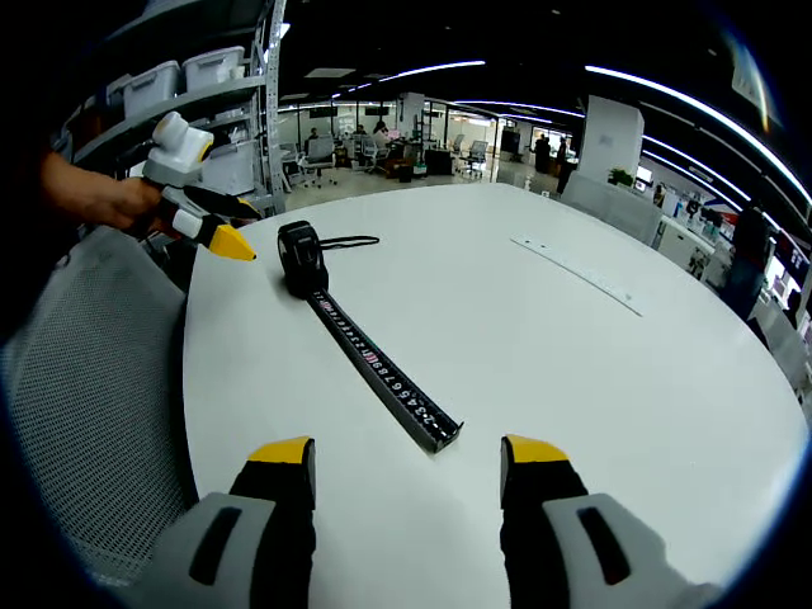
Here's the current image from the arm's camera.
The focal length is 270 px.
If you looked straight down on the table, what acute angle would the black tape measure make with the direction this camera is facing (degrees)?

42

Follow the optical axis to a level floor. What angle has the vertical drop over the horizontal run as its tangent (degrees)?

37

